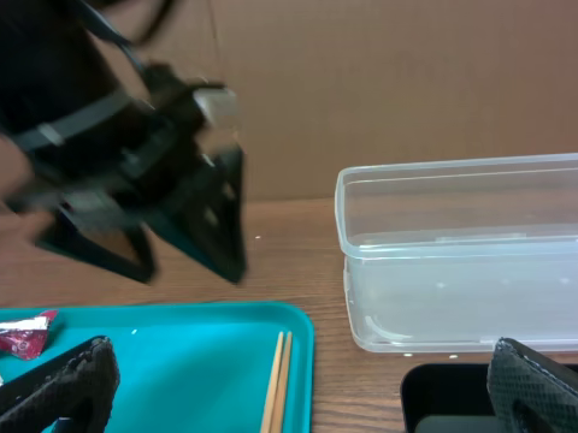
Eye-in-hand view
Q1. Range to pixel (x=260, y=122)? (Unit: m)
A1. 0.593m

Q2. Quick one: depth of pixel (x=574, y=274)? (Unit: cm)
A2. 37.3cm

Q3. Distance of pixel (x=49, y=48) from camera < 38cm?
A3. yes

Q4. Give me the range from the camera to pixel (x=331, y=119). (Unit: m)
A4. 0.580m

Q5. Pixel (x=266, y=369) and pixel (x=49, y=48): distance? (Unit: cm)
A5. 27.0cm

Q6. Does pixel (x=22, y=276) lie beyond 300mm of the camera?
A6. yes

